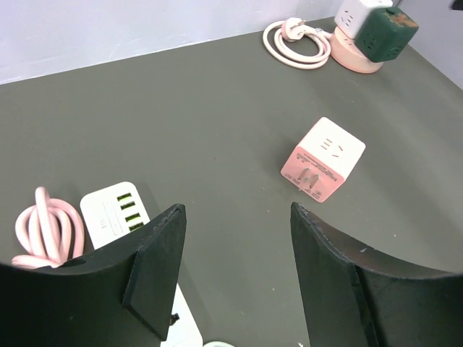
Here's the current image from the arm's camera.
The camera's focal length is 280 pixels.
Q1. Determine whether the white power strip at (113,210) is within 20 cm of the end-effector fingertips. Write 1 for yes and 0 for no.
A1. 1

